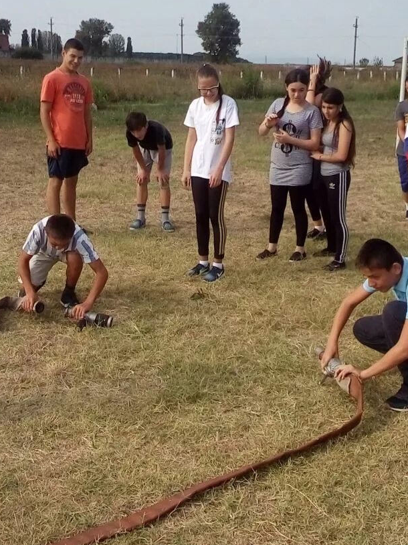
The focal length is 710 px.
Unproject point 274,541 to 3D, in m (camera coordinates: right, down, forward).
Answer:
(0.24, 0.92, 2.47)

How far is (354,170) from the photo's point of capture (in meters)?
11.2

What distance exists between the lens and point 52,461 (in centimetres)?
296

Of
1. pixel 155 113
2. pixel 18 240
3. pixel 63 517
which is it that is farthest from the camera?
pixel 155 113

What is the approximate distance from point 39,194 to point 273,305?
481cm

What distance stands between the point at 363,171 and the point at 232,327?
727 cm

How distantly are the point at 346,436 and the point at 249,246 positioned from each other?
11.4 ft

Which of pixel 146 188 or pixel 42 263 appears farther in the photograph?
pixel 146 188

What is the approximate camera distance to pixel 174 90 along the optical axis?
81.7 feet

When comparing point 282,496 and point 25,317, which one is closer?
point 282,496

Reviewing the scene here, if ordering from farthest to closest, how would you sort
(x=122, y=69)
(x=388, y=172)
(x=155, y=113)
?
(x=122, y=69)
(x=155, y=113)
(x=388, y=172)

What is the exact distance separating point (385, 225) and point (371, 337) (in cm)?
401

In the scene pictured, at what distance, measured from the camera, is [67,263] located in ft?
14.8

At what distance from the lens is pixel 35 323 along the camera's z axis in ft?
14.7

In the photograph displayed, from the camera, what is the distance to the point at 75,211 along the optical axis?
7.76 m

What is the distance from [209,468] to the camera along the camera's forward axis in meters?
2.91

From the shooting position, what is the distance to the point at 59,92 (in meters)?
5.91

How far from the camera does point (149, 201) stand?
842 centimetres

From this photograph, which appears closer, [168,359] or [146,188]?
[168,359]

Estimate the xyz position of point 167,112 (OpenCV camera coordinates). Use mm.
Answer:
(-1005, -4418, 19436)

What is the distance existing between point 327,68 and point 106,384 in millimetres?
3542

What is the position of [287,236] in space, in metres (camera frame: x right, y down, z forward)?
(0.81, -0.36, 6.85)

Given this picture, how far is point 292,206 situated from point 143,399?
2.74m
